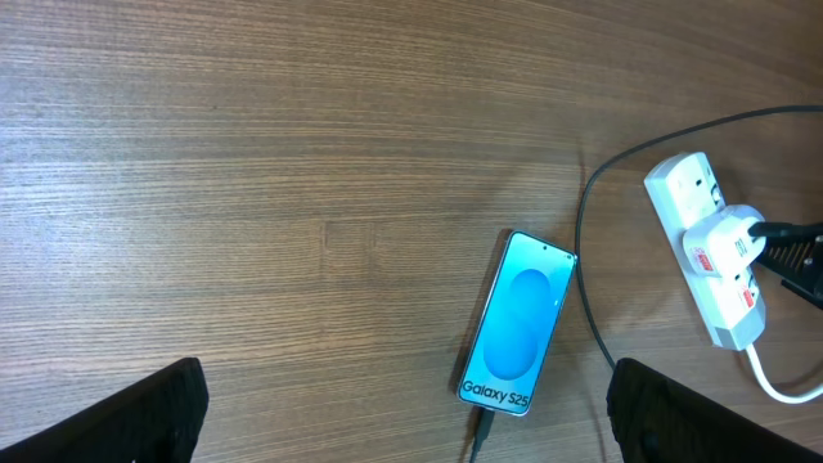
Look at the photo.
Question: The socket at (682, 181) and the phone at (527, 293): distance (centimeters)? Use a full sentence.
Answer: Measured in 3D, the distance from the socket at (682, 181) to the phone at (527, 293) is 17.8cm.

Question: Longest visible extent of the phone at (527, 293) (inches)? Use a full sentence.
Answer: In real life, the phone at (527, 293) is about 5.7in long.

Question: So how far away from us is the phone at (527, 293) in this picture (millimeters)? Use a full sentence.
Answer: The z-distance from the camera to the phone at (527, 293) is 349mm.

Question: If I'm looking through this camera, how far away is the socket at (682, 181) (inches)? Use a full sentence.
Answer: In camera coordinates, the socket at (682, 181) has a depth of 14.7in.

